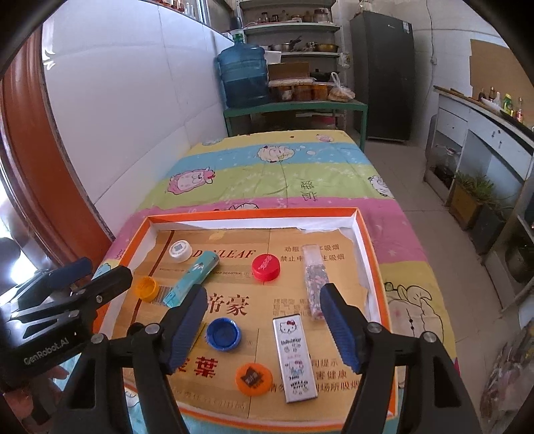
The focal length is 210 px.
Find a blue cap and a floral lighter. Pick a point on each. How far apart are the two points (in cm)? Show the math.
Blue cap: pixel (223, 334), depth ≈ 17.1 cm
Floral lighter: pixel (314, 280), depth ≈ 18.4 cm
Offset across the image ≈ 9.8 cm
Depth offset = 18.4 - 17.1 = 1.3 cm
Total distance = √(offset across the image² + depth offset²) = √(9.8² + 1.3²) = 9.9 cm
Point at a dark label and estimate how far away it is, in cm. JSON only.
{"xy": [254, 380], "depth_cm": 13.3}
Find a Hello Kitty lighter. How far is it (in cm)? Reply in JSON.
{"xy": [294, 359], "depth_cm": 14.2}
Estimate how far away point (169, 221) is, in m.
0.280
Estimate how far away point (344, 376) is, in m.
0.134
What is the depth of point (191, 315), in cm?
9.2
